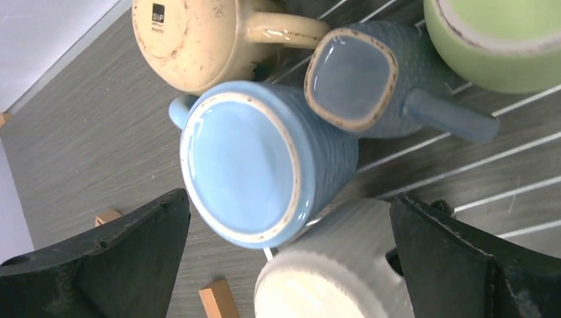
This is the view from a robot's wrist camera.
Input: How far is the spot at pixel (494,61) from me, looking through this camera, in centimeters?
Output: Approximately 11 cm.
Input: 20 cm — is the spot at pixel (217,312) closer than that to the camera? (yes/no)
Output: No.
Input: camera to the spot at pixel (399,54) distance pls
In centimeters, please.
Output: Approximately 14 cm.
Input: Give me the direct distance from the spot at pixel (399,54) to the spot at pixel (217,312). In centimeters, please.
Output: Approximately 36 cm.
Input: So how far away from us is the spot at pixel (252,23) in this picture, in centimeters?
Output: Approximately 20 cm.
Input: What distance is the spot at pixel (509,129) from the camera at, in centimeters?
Output: Approximately 23 cm.
Input: Check whether the distance from the camera to the spot at pixel (215,273) exceeds 18 cm. (yes/no)
Output: Yes.
